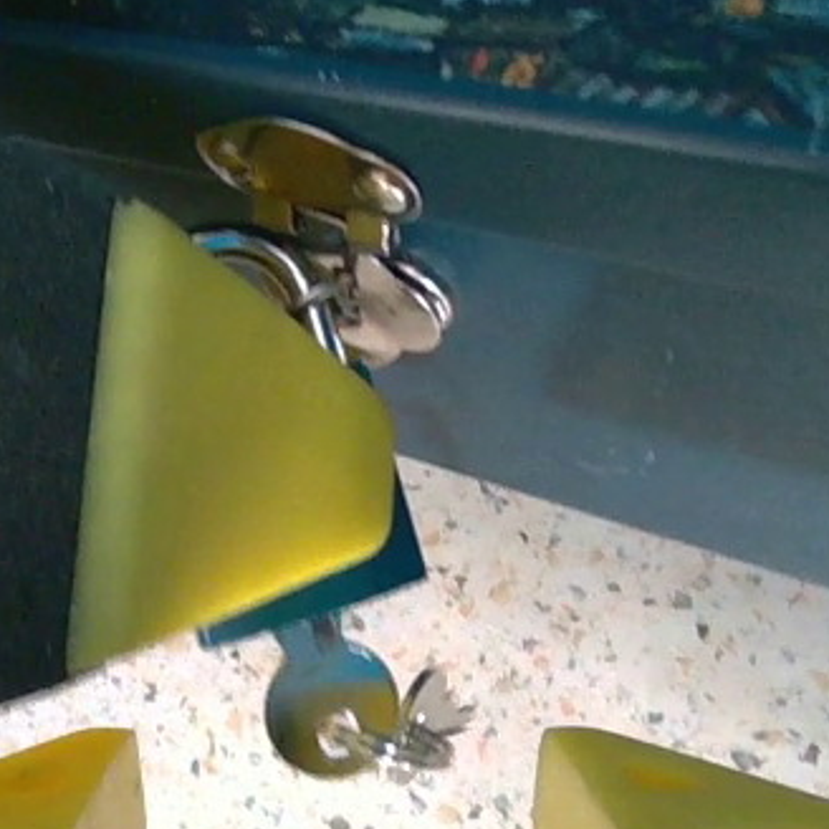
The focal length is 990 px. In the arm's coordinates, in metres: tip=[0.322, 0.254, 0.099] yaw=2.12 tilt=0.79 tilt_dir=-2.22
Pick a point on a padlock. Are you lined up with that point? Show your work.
Padlock: at (365, 567)
Going straight down, the gripper lands at: (507, 729)
Offset right in the picture: about 0.003 m
Offset up in the picture: about 0.020 m
Picture right, in the arm's axes = (cos(yaw), sin(yaw)) = (cos(2.12), sin(2.12)) = (-0.522, 0.853)
Picture up, in the arm's axes = (-sin(yaw), cos(yaw)) = (-0.853, -0.522)
Move = offset right * picture right + offset up * picture up = 0.003 * (-0.522, 0.853) + 0.020 * (-0.853, -0.522) = (-0.019, -0.008) m
Target = tip + move = (0.322, 0.254) + (-0.019, -0.008) = (0.303, 0.246) m
Distance to move = sqrt((-0.019)^2 + (-0.008)^2) = 0.021 m
Lined up (within 0.02 m)? 0.021 >= 0.02, so no
